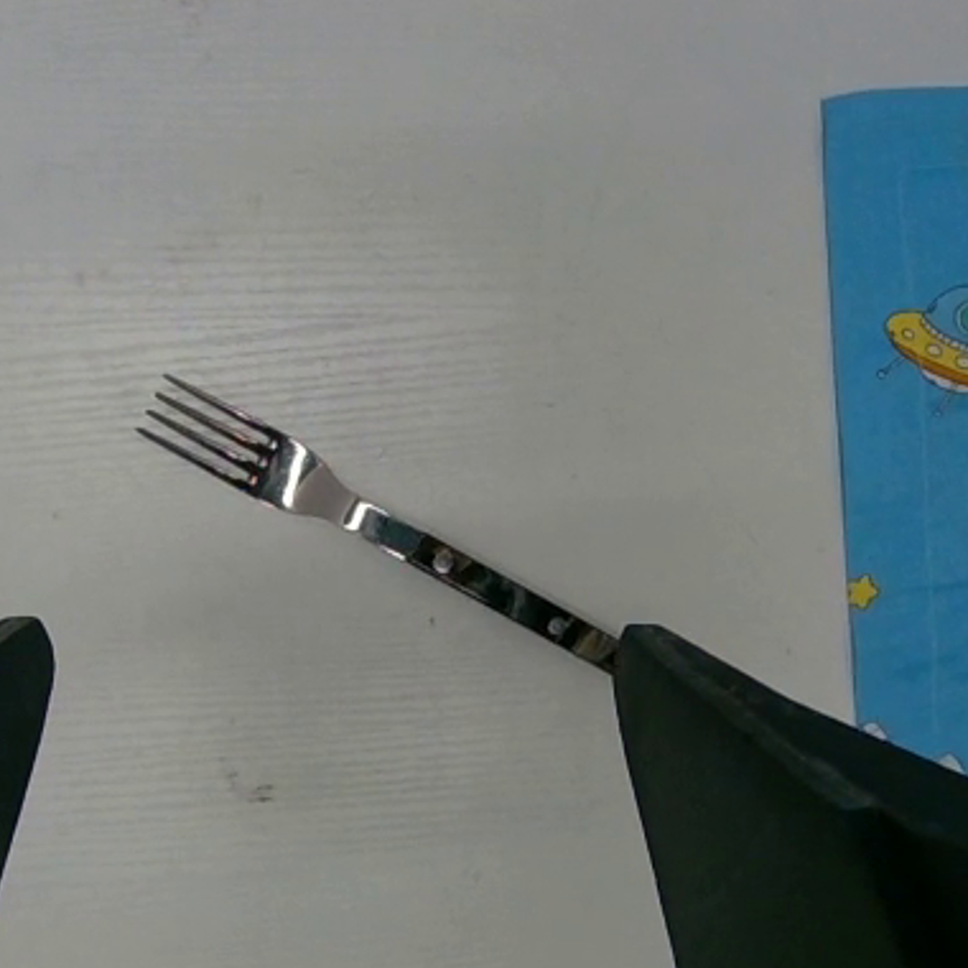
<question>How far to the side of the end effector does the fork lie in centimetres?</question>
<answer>left: 3.4</answer>
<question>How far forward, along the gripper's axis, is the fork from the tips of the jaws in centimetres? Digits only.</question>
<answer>15.3</answer>
